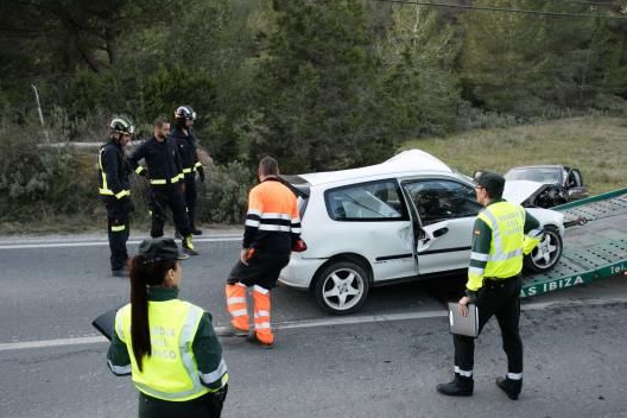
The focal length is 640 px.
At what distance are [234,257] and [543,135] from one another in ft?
98.4

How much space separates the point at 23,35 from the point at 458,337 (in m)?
16.6

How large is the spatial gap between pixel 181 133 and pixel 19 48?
1132cm

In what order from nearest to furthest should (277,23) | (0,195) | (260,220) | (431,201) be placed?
1. (260,220)
2. (431,201)
3. (0,195)
4. (277,23)

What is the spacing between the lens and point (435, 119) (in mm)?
37364

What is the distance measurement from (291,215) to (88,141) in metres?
8.05

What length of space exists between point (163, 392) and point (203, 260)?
19.2 ft

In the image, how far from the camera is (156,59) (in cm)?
1791

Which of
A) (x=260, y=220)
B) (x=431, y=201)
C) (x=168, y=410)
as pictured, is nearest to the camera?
(x=168, y=410)

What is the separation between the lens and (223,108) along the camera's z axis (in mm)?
15639

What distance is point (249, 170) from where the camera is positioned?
44.1ft

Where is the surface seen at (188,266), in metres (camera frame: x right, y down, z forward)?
(-1.69, 0.80, 8.75)

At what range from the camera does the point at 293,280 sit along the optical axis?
6.95 m

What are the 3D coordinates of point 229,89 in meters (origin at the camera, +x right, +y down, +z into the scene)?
(-2.06, -2.94, 16.33)

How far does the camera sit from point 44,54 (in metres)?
18.7

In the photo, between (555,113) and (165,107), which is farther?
(555,113)

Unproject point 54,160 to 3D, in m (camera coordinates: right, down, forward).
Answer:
(-4.42, -0.80, 11.30)

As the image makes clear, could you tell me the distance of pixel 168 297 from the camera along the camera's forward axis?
3213mm

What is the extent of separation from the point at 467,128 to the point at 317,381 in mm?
35811

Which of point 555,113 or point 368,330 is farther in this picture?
point 555,113

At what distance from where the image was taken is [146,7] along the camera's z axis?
1707 centimetres

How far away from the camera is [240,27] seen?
20556 mm

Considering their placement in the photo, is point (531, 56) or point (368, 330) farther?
point (531, 56)
